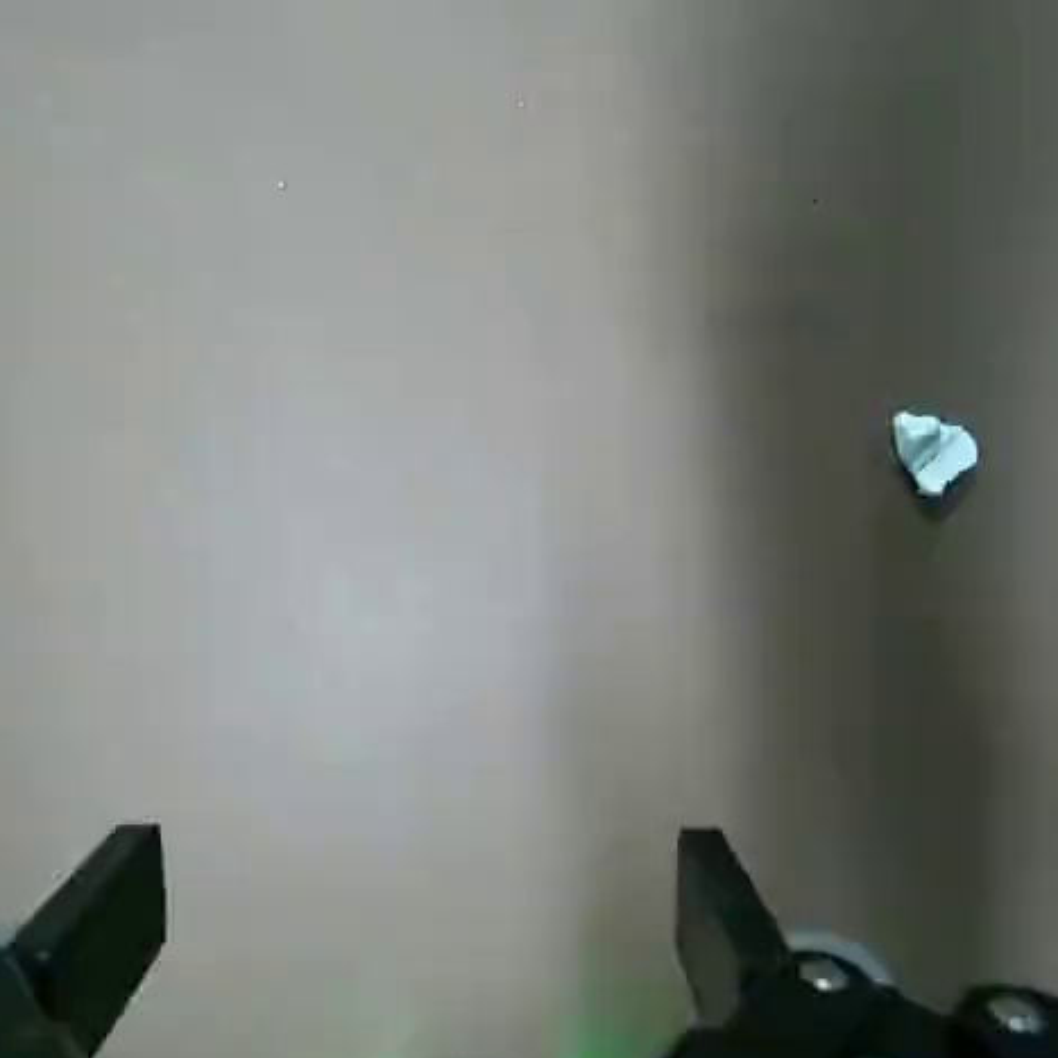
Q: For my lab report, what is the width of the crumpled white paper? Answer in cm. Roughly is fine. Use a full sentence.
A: The true width of the crumpled white paper is 5 centimeters.
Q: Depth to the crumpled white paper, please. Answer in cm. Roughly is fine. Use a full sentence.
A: In this image, the depth of the crumpled white paper is roughly 56 centimeters.
